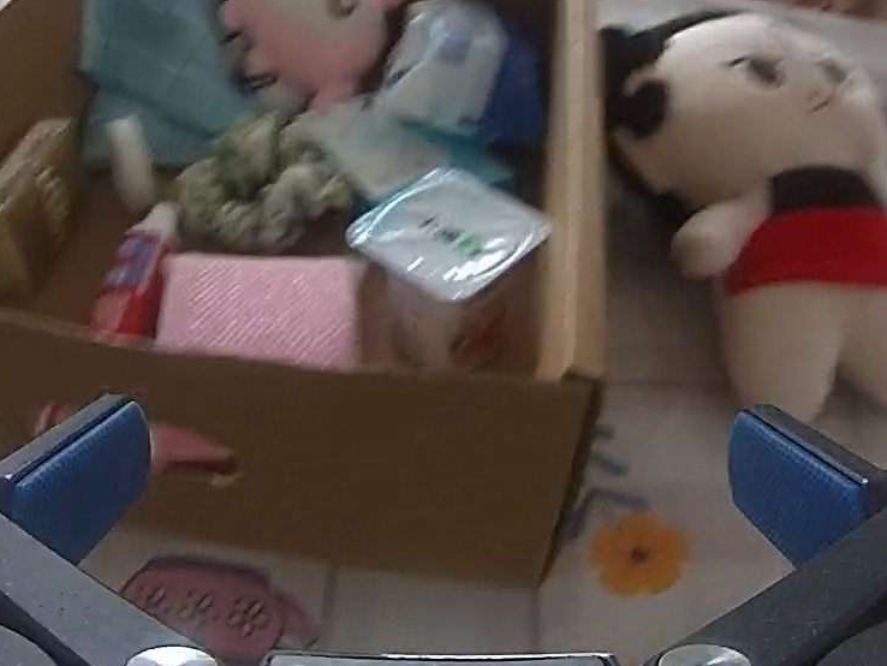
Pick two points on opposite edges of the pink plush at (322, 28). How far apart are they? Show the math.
Real span ~ 9.4 cm
Endpoints: (222, 10), (384, 39)
Apparent span = sqrt((384 - 222)**2 + (39 - 10)**2) = 165 px
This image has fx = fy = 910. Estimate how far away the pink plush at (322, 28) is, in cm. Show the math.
Depth = focal length * real span / apparent span = 910 * 9.4 / 165 = 51.8 cm
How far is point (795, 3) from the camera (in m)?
0.921
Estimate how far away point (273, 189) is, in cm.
41.0
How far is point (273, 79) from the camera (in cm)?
49.0
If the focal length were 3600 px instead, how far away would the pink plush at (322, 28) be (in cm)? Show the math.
Depth = focal length * real span / apparent span = 3600 * 9.4 / 165 = 205.1 cm
